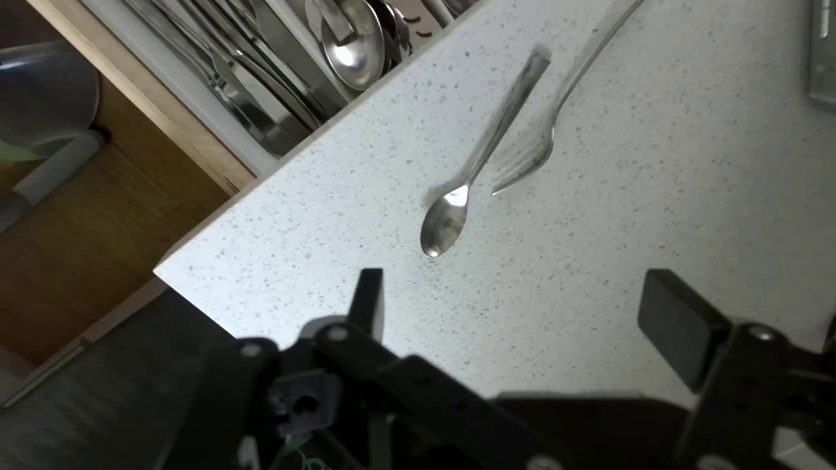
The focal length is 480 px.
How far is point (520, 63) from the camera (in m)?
0.35
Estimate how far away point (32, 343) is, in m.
1.57
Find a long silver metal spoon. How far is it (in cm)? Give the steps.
Location: (445, 217)
Opposite edges: (427, 254), (536, 46)
Size in pixels = √((536 − 427)² + (254 − 46)²) = 235 px
Actual size ≈ 17.8 cm
Depth = focal length × actual size ÷ size in pixels = 480 × 17.8 ÷ 235 = 36.4 cm
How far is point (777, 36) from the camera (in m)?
0.35
